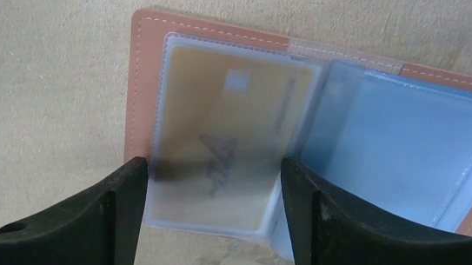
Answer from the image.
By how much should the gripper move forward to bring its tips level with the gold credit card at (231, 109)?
15 mm
